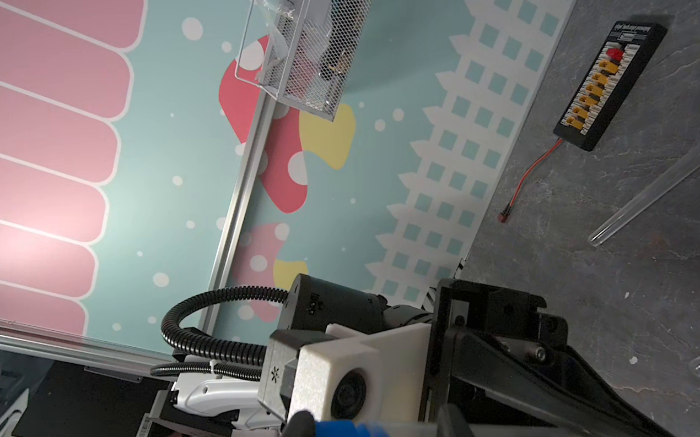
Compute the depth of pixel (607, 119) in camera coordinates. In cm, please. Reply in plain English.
The depth is 44.1 centimeters.
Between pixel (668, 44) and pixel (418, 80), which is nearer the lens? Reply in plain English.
It's pixel (668, 44).
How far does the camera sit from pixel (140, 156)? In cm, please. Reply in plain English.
Roughly 64.6 centimeters from the viewpoint.
